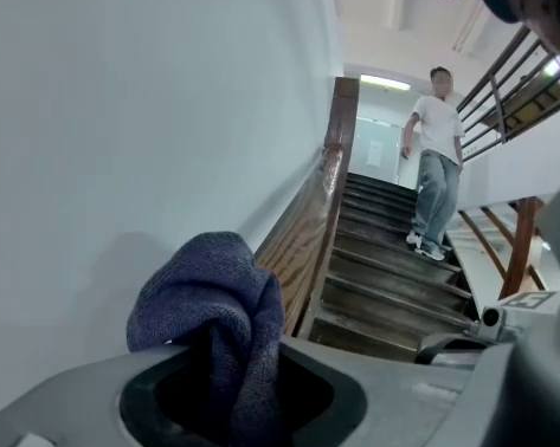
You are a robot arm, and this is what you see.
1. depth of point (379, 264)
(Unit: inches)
Roughly 48 inches.
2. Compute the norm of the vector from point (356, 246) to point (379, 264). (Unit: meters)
Roughly 0.24 meters.
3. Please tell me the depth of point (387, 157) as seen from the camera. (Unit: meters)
Roughly 4.27 meters.
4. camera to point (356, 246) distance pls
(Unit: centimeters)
Roughly 140 centimeters.
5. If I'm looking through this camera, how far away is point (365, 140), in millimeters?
Roughly 4361 millimeters.
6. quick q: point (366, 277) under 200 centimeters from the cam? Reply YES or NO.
YES.
